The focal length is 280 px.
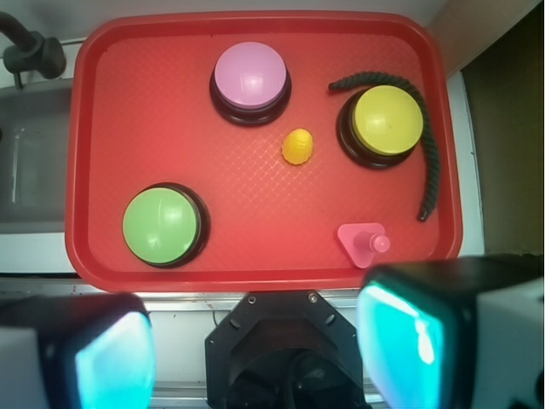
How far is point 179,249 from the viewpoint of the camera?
25.0cm

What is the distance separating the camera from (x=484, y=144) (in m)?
0.285

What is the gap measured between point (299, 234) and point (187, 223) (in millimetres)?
111

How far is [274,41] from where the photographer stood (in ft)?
0.994

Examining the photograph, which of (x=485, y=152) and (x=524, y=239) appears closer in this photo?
(x=524, y=239)

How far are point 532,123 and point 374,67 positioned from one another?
6.42 inches

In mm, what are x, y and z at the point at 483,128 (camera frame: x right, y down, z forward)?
(243, -87, 285)

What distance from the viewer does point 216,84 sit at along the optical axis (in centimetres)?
26.9

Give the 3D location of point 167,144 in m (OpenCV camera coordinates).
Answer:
(-0.095, -0.067, 0.291)

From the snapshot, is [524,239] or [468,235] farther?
[468,235]

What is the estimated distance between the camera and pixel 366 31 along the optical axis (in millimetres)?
303

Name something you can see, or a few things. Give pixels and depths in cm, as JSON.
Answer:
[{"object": "pink button", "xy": [248, 75], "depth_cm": 26.5}, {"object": "red tray", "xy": [255, 222], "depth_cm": 28.6}, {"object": "yellow button", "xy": [388, 120], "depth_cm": 26.5}, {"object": "green button", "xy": [161, 226], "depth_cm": 25.1}]

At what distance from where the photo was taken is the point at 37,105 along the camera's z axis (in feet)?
0.971

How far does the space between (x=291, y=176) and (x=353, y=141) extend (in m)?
0.070

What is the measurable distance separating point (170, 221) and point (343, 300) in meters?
0.185

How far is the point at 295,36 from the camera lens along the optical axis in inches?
11.96

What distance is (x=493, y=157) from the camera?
0.275 meters

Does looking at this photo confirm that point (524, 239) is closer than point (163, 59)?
Yes
